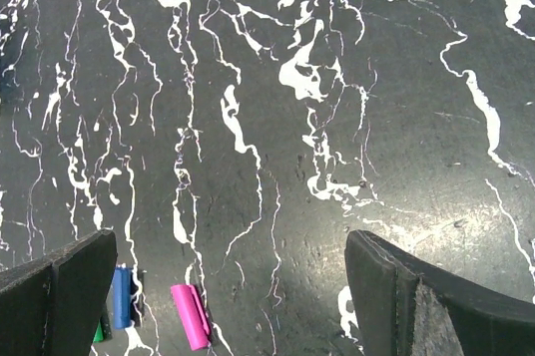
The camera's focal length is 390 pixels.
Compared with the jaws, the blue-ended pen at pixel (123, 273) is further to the left in the image.
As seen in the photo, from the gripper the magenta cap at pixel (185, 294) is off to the left.
